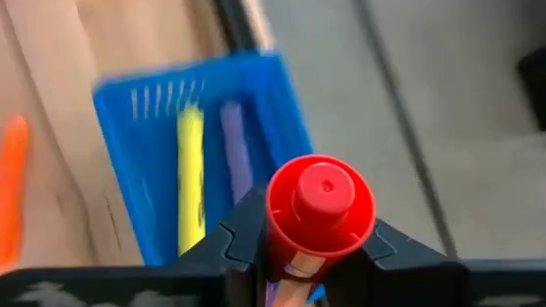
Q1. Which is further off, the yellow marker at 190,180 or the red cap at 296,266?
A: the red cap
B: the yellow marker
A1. B

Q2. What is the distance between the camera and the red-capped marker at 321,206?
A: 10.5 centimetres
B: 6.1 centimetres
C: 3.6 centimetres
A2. B

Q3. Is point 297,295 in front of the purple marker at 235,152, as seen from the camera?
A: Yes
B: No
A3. A

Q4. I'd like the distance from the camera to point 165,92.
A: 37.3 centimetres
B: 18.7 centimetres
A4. B

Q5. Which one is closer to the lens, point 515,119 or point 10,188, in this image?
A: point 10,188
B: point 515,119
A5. A

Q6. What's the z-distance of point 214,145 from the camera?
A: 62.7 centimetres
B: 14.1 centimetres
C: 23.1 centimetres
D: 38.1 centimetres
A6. C

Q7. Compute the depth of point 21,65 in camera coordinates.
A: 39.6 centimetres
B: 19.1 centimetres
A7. B

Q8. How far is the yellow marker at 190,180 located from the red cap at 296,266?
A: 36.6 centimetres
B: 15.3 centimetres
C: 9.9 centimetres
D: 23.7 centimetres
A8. B

